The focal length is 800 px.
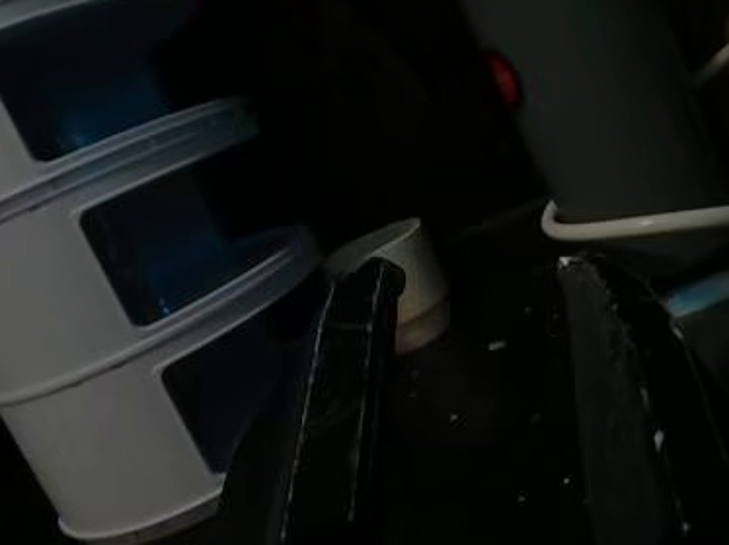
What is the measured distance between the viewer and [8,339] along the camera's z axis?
490 millimetres

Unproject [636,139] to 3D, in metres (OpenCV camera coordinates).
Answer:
(0.179, -0.087, 0.505)

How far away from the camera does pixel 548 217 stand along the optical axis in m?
0.564

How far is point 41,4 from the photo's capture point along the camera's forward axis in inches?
17.82

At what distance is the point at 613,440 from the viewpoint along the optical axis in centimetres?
7.6

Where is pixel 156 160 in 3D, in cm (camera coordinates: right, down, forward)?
(-12.4, -6.8, 48.5)

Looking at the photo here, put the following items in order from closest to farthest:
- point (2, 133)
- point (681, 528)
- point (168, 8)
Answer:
1. point (681, 528)
2. point (2, 133)
3. point (168, 8)

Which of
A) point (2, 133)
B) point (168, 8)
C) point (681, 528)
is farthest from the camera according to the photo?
point (168, 8)

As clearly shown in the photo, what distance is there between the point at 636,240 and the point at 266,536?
485mm

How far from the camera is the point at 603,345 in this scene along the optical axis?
0.086 m

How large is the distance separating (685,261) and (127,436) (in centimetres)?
36.8

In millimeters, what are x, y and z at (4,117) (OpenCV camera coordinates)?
(-200, -87, 454)

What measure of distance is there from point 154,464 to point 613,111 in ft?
1.174

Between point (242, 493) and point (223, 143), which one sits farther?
point (223, 143)

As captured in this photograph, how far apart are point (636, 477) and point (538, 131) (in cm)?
48.6

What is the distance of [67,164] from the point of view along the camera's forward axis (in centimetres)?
46.3

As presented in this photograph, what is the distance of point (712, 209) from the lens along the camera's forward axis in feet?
1.586

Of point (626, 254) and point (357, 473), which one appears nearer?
point (357, 473)

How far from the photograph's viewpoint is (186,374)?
50.7cm

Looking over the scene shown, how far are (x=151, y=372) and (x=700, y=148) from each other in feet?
1.241

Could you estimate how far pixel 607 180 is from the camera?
51.8 cm

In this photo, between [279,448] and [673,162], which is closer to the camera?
[279,448]
